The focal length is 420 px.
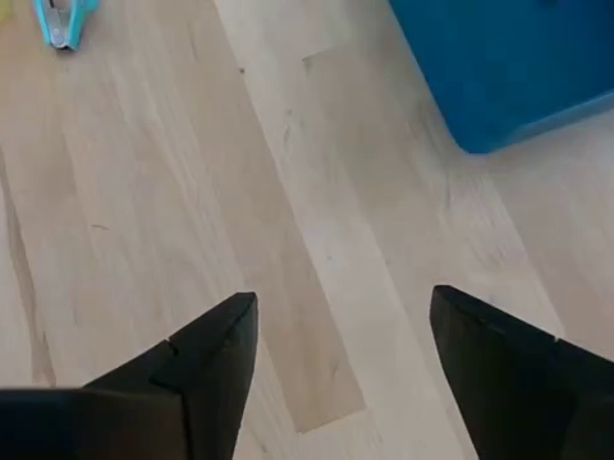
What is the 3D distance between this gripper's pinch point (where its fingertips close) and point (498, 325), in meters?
0.04

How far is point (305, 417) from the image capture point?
26.4 cm

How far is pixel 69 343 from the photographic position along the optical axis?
0.28 metres

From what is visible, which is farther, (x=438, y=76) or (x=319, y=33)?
(x=319, y=33)

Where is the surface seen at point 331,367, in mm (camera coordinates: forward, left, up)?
(270, -16, -90)

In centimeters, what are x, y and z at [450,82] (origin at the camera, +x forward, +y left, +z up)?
(26.8, -9.3, 9.6)

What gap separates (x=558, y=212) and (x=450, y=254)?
0.08 meters

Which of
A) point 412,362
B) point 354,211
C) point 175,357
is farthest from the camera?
point 354,211

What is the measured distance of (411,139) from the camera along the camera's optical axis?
0.993 feet

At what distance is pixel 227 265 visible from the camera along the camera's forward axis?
0.28 metres

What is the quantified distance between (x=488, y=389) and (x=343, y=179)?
0.23m

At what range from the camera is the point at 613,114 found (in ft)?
1.00

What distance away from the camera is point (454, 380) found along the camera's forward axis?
3.67 inches

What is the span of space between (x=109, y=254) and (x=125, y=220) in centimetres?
2.7

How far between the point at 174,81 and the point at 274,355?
0.709 feet

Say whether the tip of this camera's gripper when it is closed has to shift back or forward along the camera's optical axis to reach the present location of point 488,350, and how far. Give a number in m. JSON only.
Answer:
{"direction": "back", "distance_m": 0.030}

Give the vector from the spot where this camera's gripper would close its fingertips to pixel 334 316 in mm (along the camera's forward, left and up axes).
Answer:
(168, -9, -39)

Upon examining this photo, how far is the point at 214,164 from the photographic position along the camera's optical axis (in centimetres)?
30.0

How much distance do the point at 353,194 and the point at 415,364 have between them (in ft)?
0.40

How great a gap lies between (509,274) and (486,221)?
0.127 ft

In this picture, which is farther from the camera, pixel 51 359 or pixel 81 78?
pixel 81 78

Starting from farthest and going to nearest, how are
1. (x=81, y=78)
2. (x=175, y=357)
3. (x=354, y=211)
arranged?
(x=81, y=78)
(x=354, y=211)
(x=175, y=357)

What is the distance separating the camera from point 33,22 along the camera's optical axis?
0.33m

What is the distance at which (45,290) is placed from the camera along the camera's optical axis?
28.3cm

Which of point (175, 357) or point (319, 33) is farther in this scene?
point (319, 33)

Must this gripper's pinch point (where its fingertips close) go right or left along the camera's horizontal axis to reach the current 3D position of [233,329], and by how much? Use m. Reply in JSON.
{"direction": "left", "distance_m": 0.024}

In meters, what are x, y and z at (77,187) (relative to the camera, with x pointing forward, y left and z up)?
(0.298, 0.167, 0.031)
